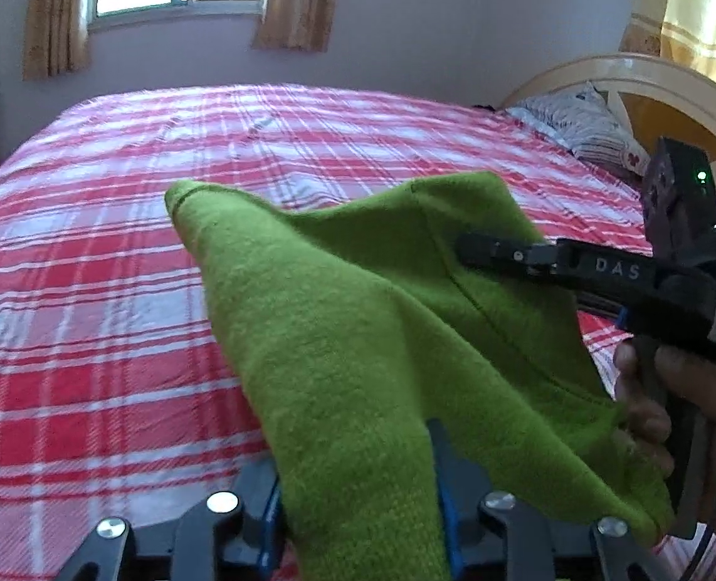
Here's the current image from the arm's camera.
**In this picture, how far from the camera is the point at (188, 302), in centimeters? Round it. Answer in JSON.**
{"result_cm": 26}

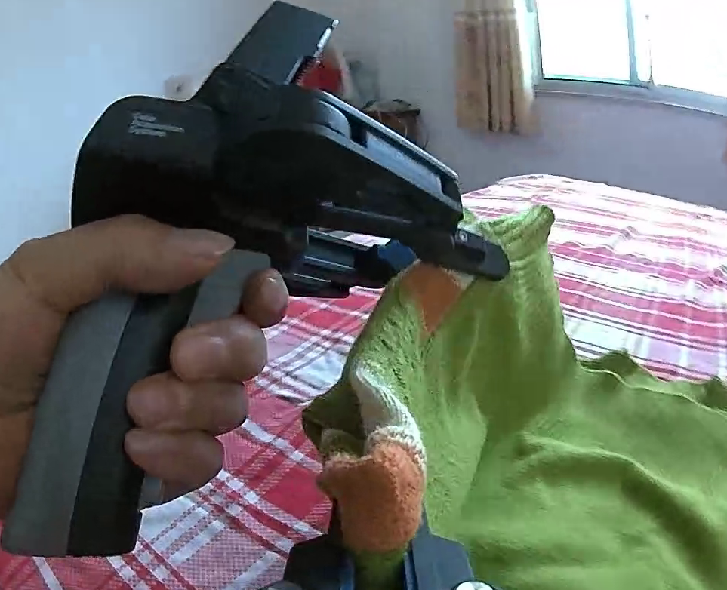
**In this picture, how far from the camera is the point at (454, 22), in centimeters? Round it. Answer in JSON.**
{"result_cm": 186}

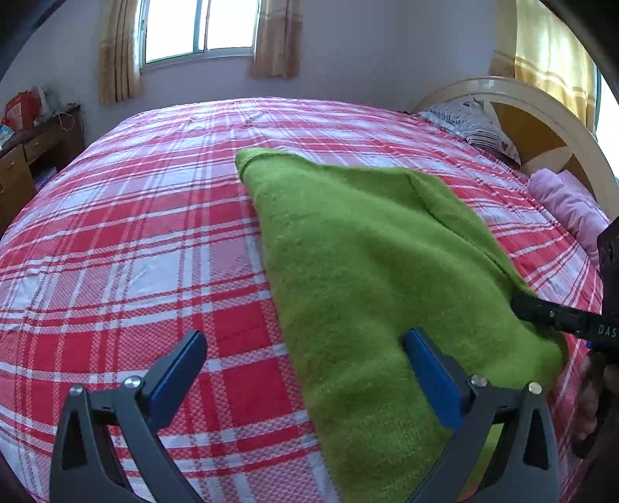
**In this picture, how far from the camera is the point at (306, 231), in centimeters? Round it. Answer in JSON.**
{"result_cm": 13}

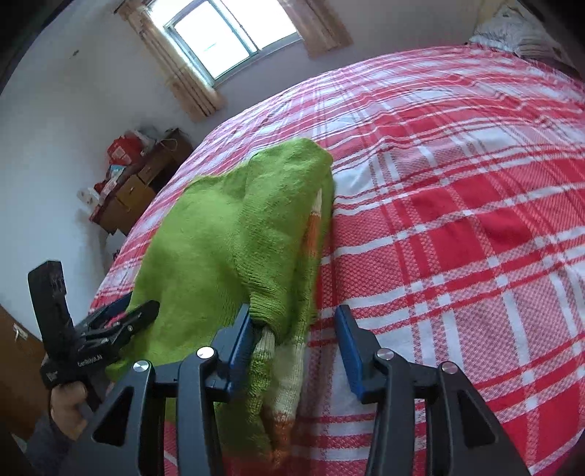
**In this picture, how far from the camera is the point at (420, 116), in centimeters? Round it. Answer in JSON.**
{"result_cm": 21}

